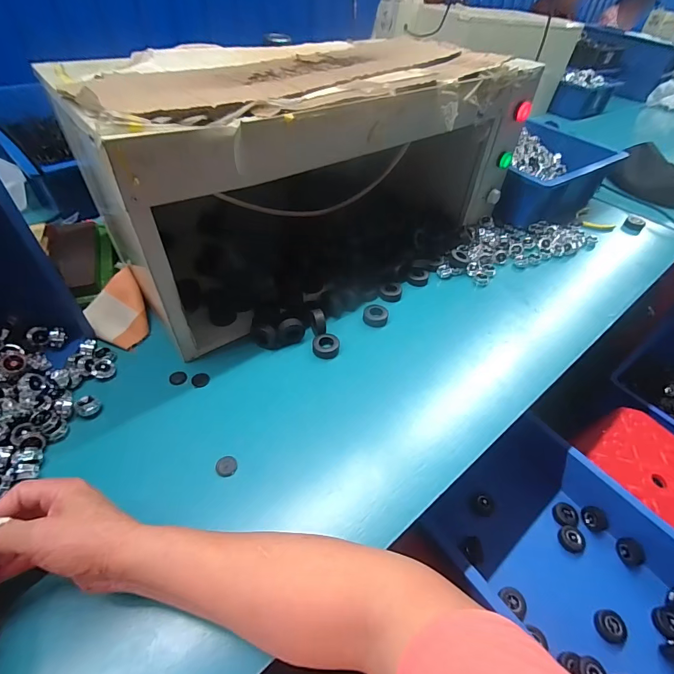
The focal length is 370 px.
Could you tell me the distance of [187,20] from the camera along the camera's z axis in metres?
0.53

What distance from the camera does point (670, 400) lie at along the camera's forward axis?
113.9 cm

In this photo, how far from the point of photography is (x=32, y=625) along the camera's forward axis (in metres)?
0.30

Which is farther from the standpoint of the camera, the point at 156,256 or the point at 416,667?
the point at 156,256

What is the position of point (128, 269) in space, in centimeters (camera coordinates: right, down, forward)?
(-30.5, -9.9, 54.3)

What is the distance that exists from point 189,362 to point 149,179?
0.795 ft

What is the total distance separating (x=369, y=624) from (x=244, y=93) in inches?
20.04

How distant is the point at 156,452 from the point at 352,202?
462mm

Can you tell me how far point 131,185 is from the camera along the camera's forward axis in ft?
1.10

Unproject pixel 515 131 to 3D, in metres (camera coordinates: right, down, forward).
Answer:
(0.328, -0.377, 0.684)

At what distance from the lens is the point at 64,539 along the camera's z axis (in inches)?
10.56

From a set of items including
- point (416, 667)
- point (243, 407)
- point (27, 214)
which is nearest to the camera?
point (416, 667)

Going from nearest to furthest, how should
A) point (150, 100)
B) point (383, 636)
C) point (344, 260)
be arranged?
point (383, 636) → point (150, 100) → point (344, 260)

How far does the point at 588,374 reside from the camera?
1.10 metres

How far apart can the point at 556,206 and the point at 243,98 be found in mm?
685

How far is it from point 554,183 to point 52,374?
0.88 metres

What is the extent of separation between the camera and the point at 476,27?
1.13 meters

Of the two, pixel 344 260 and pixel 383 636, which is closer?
pixel 383 636

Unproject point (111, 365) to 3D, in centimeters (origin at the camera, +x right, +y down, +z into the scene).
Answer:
(-29.4, 3.7, 48.5)

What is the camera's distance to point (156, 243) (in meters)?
0.38

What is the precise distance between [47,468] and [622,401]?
135.7 centimetres

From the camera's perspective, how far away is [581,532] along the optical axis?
2.032 ft

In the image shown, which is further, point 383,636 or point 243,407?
point 243,407
